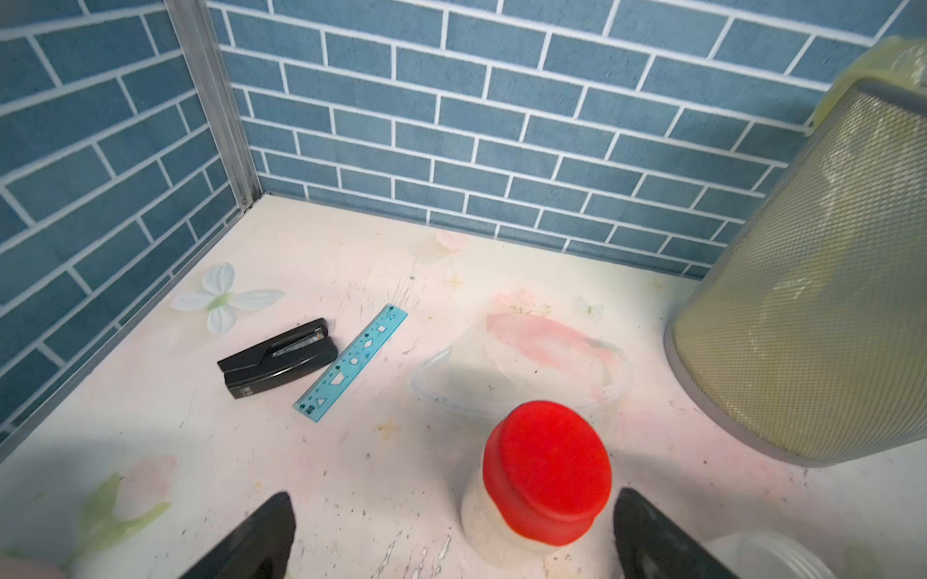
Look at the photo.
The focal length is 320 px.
### how wide would u say the black stapler is
45 mm

### Could you check which is nearer to the camera, the blue ruler or the red cap?
The red cap

### What is the distance between the camera and the black stapler?
321 mm

### Not the pixel distance, the real one: how far is the black stapler @ (278, 358) from the blue ruler @ (351, 363)?
70 mm

